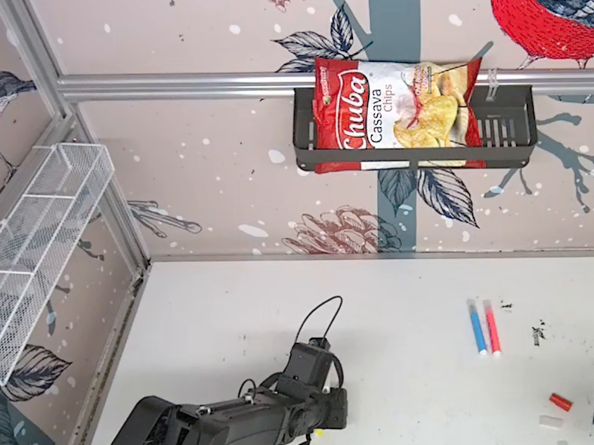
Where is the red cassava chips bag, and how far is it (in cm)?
(360, 103), 88.8 cm
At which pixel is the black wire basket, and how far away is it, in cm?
(508, 117), 96.1 cm
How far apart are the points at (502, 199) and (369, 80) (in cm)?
44.0
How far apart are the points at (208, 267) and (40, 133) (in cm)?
41.9
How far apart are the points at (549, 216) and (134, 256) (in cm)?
92.9
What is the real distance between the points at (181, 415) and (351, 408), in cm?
47.0
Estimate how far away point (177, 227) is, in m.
1.220
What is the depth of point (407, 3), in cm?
88.3
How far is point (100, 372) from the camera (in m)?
1.107
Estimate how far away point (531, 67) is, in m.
0.960
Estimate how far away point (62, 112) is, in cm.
96.4
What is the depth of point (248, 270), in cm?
125.1
